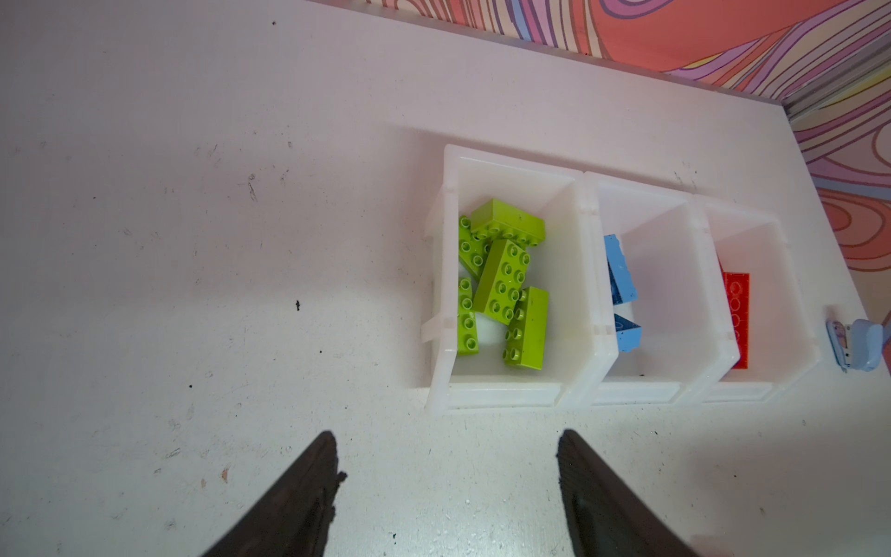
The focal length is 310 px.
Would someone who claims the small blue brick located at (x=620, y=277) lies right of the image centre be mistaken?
no

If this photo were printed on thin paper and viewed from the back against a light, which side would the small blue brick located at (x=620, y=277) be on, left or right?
left

